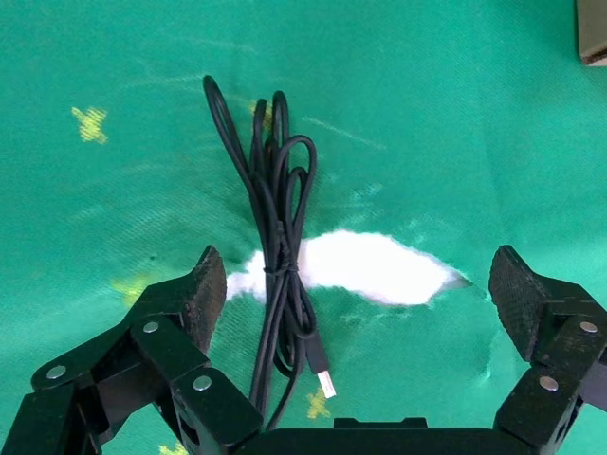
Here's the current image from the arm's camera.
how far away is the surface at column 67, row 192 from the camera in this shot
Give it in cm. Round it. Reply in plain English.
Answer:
The distance from the camera to the surface at column 67, row 192 is 17cm.
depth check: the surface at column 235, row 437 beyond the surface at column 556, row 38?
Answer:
no
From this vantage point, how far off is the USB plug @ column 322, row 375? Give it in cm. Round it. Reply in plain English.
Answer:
Looking through the camera, the USB plug @ column 322, row 375 is about 18cm away.
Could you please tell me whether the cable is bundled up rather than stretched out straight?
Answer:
Yes, the cable is folded into a bundle.
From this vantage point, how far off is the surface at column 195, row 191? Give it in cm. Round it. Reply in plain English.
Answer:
In this image, the depth of the surface at column 195, row 191 is roughly 18cm.
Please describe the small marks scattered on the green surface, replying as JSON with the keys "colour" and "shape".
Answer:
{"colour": "yellow", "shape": "rough crosses"}
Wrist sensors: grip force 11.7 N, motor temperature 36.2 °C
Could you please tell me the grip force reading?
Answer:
11.7 N
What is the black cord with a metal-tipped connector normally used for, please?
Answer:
Charging or connecting electronic devices
